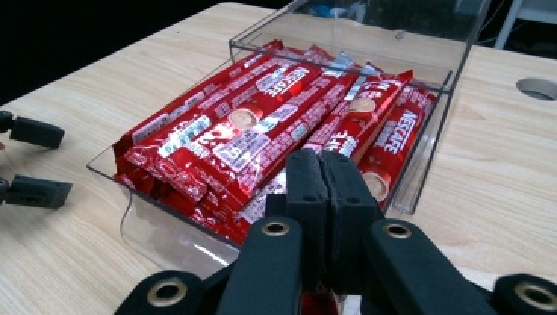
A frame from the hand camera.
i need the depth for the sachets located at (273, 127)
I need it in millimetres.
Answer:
The sachets located at (273, 127) sits about 163 mm away.
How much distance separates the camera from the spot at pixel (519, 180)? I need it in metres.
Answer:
0.267 m, roughly.
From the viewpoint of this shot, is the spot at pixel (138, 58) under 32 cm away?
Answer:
no
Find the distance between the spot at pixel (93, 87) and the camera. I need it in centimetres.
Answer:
Maybe 43.8 cm.
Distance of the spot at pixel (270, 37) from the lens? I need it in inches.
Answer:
I'd estimate 10.2 in.
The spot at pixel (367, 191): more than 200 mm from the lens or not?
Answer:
no
